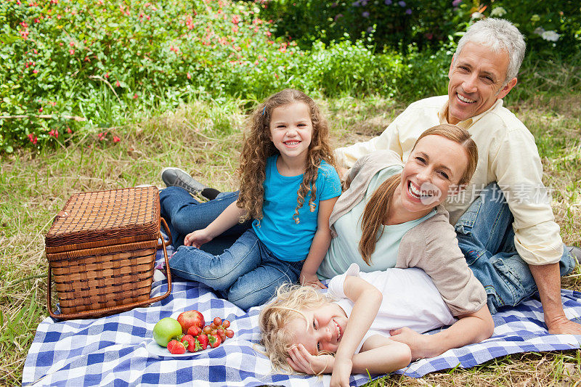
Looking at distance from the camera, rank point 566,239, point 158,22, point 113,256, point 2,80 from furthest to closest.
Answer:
point 158,22 > point 2,80 > point 566,239 > point 113,256

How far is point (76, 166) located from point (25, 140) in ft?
2.46

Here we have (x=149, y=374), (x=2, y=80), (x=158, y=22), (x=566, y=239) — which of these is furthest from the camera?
(x=158, y=22)

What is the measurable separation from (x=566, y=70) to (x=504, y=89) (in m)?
3.91

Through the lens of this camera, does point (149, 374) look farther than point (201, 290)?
No

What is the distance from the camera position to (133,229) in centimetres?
263

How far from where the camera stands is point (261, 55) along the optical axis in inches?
231

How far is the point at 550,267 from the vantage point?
102 inches

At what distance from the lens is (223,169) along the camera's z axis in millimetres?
4516

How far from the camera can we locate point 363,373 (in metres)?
2.19

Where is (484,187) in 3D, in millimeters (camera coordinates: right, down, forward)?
(1123, -34, 2734)

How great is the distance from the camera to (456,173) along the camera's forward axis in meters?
2.33

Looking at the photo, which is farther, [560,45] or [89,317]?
[560,45]

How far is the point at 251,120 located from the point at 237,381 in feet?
5.04

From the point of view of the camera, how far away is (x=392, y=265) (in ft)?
8.59

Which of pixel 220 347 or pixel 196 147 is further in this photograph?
pixel 196 147

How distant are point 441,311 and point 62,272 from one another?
6.66 feet

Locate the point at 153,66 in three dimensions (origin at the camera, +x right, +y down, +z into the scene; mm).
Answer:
(-1468, -1363, 5070)

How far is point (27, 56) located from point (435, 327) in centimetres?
447

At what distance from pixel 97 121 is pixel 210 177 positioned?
140 centimetres

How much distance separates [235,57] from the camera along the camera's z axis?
225 inches

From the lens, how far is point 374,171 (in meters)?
2.76

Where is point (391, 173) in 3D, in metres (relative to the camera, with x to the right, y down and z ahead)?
(0.59, -0.12, 2.74)
